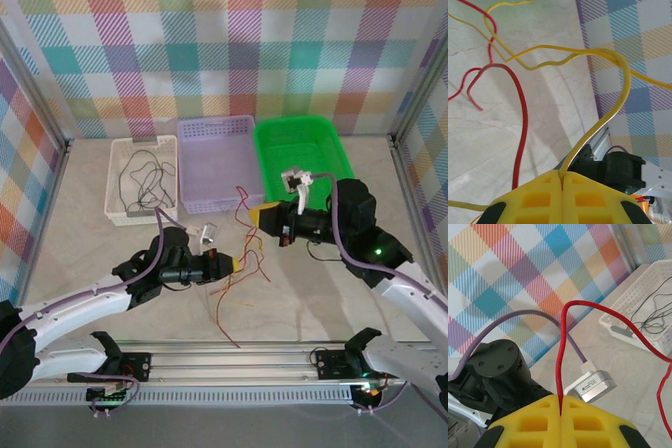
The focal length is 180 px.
What distance separates the spot at (581, 73) from the camera?
A) 172.0cm
B) 54.8cm
C) 30.9cm
D) 97.1cm
=> B) 54.8cm
Which is the closer of the two, the spot at (527, 178) or the spot at (613, 19)?
A) the spot at (613, 19)
B) the spot at (527, 178)
=> B) the spot at (527, 178)
What distance separates the spot at (666, 165) from the camera?
A) 66.0cm
B) 205.0cm
C) 116.4cm
D) 37.5cm
=> A) 66.0cm
How far away does the spot at (526, 174) sit from the point where this was shot?
A) 56.5cm
B) 30.9cm
C) 103.3cm
D) 188.9cm
=> B) 30.9cm
Estimate, in the real 3D scene, the distance from the spot at (666, 165) to the spot at (613, 19).
A) 37.7cm
B) 54.9cm
=> B) 54.9cm
Please tell me the depth of the spot at (561, 14) as seen from the camera.
A) 47.8cm
B) 85.4cm
C) 152.4cm
=> A) 47.8cm
